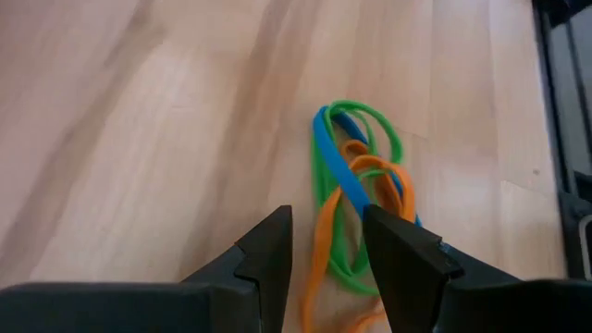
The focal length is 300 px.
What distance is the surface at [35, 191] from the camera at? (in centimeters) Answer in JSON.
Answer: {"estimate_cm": 8.9}
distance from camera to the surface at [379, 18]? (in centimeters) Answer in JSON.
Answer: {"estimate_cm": 16.4}
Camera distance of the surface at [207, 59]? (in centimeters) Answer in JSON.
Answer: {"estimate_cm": 12.1}
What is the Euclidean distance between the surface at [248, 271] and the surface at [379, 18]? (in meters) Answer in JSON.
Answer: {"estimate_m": 0.156}
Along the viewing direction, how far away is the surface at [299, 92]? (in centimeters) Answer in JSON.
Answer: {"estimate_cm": 13.1}
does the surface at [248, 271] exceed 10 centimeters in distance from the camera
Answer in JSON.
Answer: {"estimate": false}
